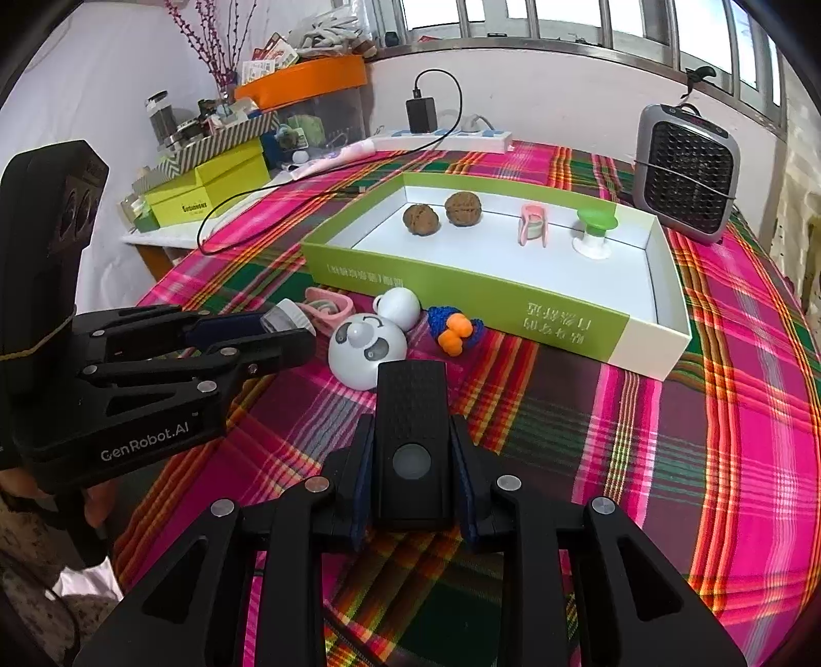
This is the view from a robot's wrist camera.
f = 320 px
Q1. How much jaw opening does the round grey button require?
A1. Approx. 1.3 centimetres

Q2. Can you tell how far the round grey button is from the camera?
A2. Approx. 10.2 centimetres

